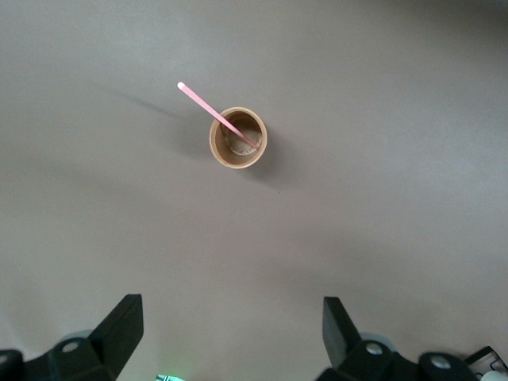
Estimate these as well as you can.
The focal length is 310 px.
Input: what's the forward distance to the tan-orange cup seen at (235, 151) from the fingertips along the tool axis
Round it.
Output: Something like 39 centimeters.
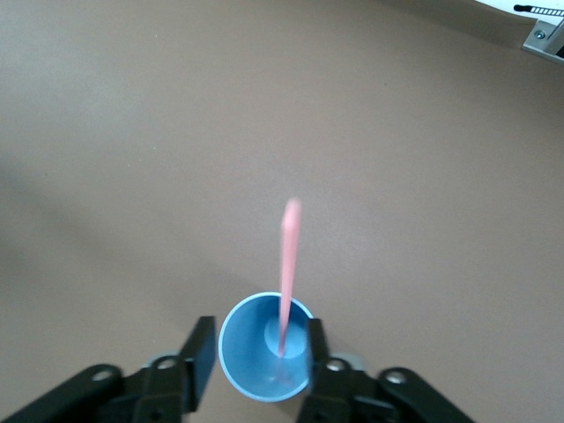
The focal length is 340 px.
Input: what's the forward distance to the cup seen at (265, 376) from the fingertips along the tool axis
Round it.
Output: Something like 12 centimeters.
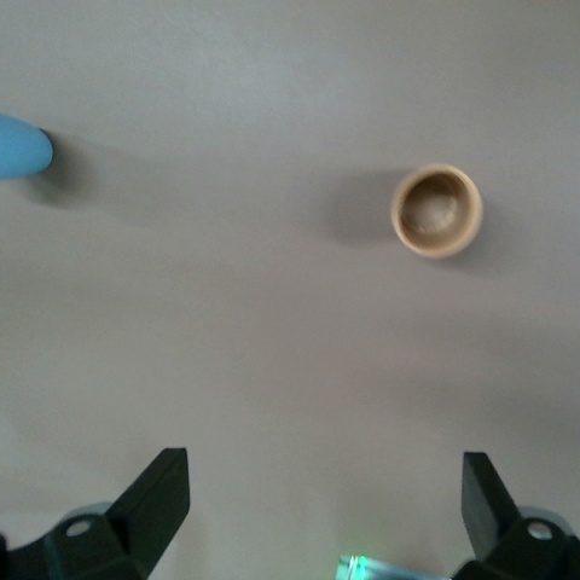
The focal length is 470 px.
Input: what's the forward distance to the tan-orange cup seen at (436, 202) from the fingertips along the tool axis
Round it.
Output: Something like 39 centimeters.
